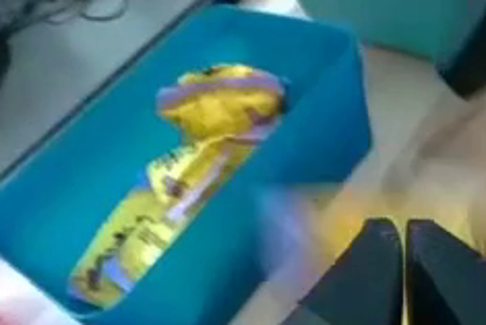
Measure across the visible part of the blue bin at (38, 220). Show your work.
True size ≈ 19.7 cm
Edge pixels: (69, 308), (303, 21)
Size in pixels = √((303 - 69)² + (308 - 21)²) = 370 px
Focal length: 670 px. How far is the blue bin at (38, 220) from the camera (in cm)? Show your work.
Depth = focal length × true size / size in pixels = 670 × 19.7 / 370 = 35.7 cm
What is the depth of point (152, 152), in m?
0.395
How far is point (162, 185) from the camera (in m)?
0.322
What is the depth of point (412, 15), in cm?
36.5
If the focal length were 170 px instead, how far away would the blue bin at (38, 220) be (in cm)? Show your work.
Depth = focal length × true size / size in pixels = 170 × 19.7 / 370 = 9.1 cm
